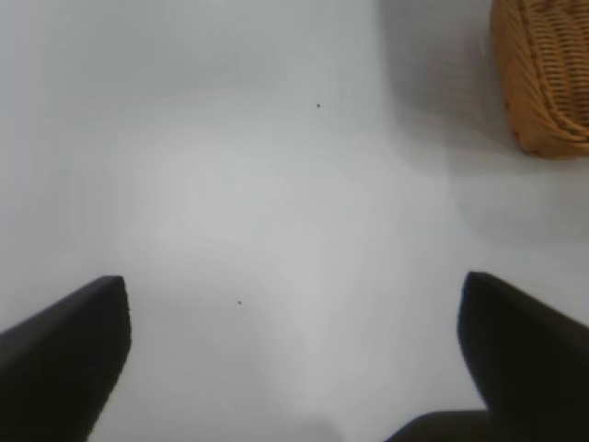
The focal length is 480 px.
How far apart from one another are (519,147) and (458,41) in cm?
10.5

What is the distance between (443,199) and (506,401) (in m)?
0.269

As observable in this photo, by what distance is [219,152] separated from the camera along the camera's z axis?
14.47 inches

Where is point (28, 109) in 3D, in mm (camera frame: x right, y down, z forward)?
(-213, -78, 375)

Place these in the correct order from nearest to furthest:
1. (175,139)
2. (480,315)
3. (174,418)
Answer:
(480,315), (174,418), (175,139)

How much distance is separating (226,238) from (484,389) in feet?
0.832

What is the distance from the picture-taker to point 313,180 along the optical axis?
36.2 centimetres

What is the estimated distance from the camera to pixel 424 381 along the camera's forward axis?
0.319m

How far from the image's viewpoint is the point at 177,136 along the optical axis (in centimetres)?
37.1

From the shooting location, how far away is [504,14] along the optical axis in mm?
333

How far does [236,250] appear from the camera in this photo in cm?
34.3

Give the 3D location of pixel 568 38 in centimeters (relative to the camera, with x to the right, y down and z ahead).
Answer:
(21.6, -13.7, 38.6)

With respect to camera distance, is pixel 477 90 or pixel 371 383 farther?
pixel 477 90

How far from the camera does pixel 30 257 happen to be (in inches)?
13.31

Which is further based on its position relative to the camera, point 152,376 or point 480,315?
point 152,376

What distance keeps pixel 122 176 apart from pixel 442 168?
0.244m

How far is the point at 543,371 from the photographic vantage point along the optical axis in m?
0.089

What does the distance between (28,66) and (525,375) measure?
1.376ft

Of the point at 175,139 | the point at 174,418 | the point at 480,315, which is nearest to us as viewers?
the point at 480,315

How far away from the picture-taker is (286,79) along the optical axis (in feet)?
1.276

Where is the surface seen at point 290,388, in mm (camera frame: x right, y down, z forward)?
(-7, 119, 316)

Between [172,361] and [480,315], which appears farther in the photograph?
[172,361]

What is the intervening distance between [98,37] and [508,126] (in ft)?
1.122
